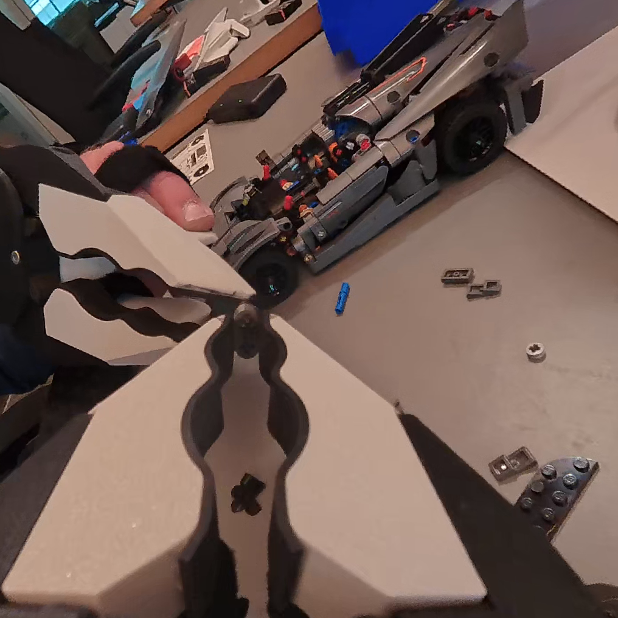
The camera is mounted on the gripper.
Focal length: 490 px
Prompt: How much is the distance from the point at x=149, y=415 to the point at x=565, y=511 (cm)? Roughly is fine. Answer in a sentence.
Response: The Euclidean distance from the point at x=149, y=415 to the point at x=565, y=511 measures 17 cm.

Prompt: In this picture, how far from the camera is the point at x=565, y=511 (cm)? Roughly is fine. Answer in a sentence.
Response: In camera coordinates, the point at x=565, y=511 has a depth of 19 cm.

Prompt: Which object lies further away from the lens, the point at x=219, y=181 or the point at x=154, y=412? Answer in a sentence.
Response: Out of the point at x=219, y=181 and the point at x=154, y=412, the one further from the camera is the point at x=219, y=181.

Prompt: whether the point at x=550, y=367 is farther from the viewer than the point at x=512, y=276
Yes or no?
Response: no

